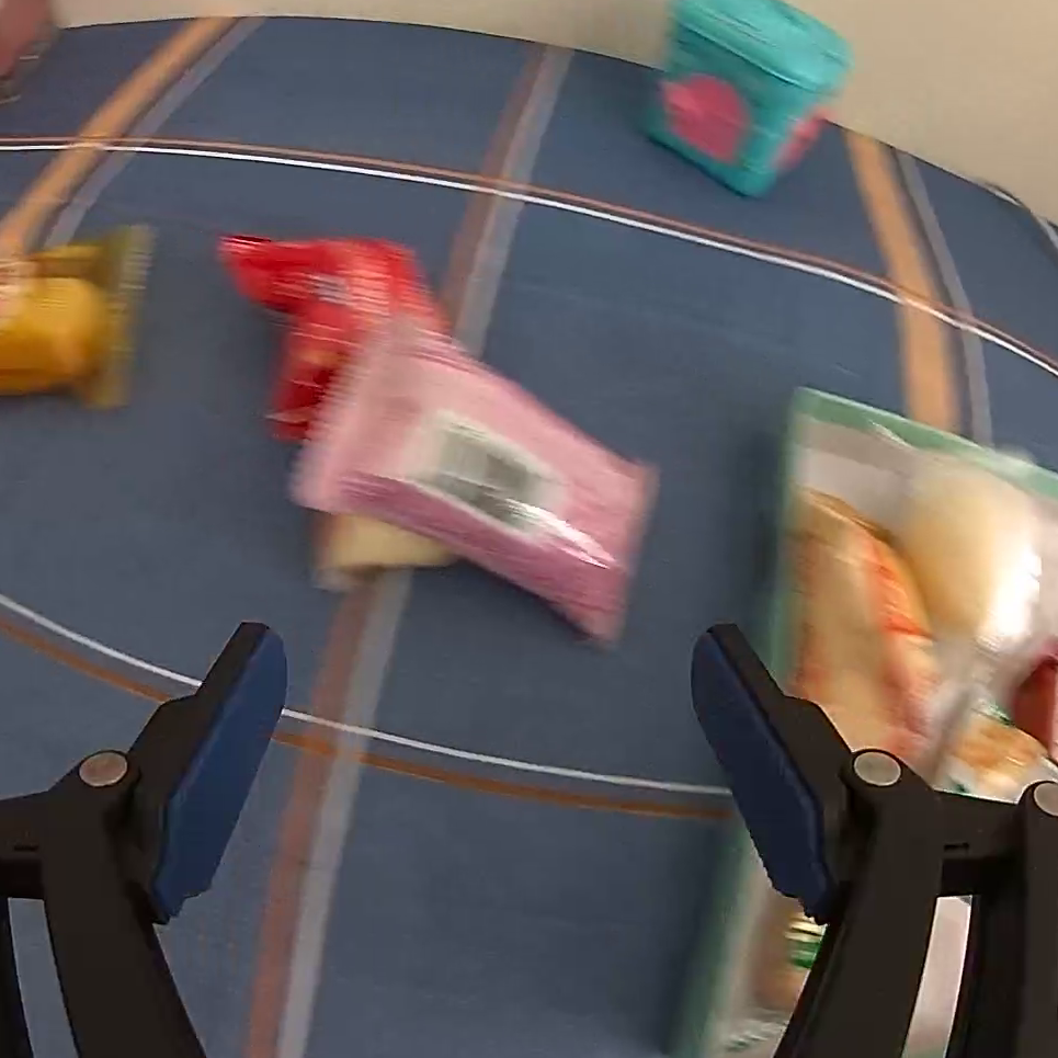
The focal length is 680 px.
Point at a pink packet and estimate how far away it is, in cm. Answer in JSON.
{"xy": [429, 444], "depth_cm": 15.5}
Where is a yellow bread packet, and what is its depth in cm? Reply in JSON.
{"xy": [45, 320], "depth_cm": 19.3}
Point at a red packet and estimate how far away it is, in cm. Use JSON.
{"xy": [337, 291], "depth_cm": 19.7}
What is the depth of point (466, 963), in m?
0.153
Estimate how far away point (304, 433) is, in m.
0.197
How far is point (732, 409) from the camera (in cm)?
23.9
